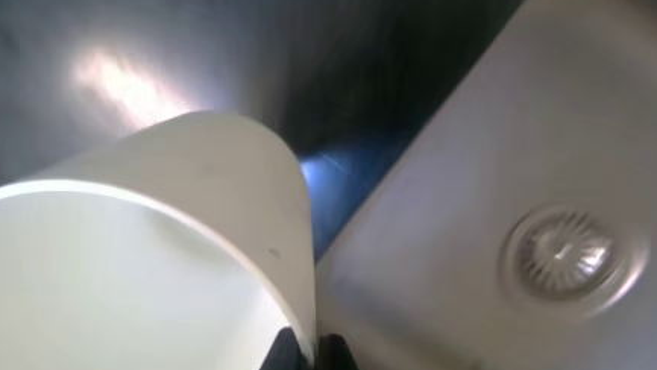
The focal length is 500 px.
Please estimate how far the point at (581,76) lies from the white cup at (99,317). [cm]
Close to 19.6 centimeters.

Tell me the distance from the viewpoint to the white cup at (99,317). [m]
The white cup at (99,317) sits about 0.121 meters away.

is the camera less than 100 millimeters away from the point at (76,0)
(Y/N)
N

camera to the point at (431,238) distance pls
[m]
Looks like 0.231 meters.

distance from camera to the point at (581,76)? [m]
0.205 meters from the camera.

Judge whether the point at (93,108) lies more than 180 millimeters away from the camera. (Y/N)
Y

